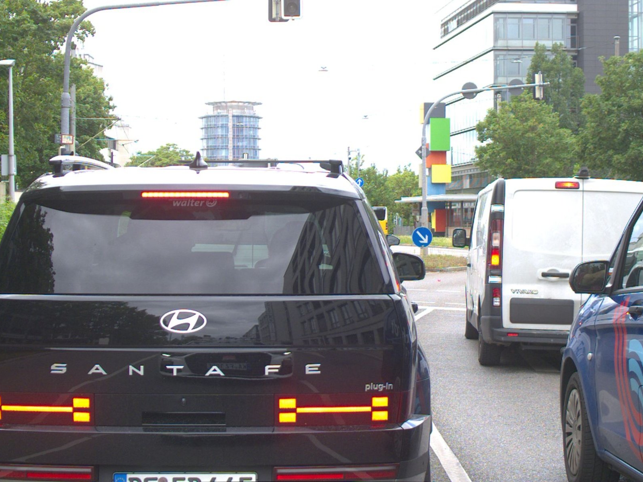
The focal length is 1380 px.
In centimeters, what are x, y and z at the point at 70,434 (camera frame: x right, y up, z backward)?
(-90, -69, -495)

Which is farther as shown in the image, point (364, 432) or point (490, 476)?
point (490, 476)

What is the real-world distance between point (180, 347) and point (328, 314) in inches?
21.7

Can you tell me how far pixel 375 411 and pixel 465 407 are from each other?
631 centimetres

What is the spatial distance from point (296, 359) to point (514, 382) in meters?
8.30

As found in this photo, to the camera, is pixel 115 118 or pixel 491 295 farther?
pixel 115 118

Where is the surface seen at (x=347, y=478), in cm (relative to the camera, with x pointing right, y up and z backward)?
(9, -84, -492)

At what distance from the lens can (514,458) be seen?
8855 mm

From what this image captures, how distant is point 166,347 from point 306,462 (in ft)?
2.15

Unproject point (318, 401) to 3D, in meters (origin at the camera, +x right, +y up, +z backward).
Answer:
(-0.01, -0.57, -4.96)

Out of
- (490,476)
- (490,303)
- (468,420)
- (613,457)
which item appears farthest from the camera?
(490,303)

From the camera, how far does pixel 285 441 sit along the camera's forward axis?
489 centimetres

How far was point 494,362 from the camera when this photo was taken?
46.5 feet

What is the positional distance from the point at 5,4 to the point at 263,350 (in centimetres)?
4763

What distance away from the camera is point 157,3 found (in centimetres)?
2857

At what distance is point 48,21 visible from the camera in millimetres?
48779

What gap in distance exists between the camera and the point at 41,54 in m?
57.3

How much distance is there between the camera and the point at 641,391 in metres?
6.23

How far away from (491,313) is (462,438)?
520cm

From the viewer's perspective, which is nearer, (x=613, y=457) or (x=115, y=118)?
(x=613, y=457)

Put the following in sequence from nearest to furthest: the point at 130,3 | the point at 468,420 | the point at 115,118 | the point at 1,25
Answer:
the point at 468,420
the point at 130,3
the point at 1,25
the point at 115,118

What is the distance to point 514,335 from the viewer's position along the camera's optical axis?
13295mm

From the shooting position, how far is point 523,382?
12981 millimetres
